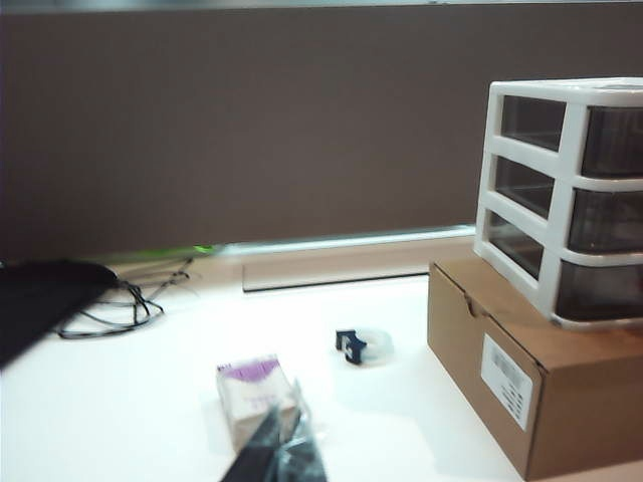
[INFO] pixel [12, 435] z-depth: 0.351 meters
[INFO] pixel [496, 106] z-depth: 0.382 meters
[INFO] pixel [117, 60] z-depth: 0.591 meters
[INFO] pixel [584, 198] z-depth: 0.289 meters
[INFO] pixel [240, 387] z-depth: 0.355 meters
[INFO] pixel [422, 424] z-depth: 0.354 meters
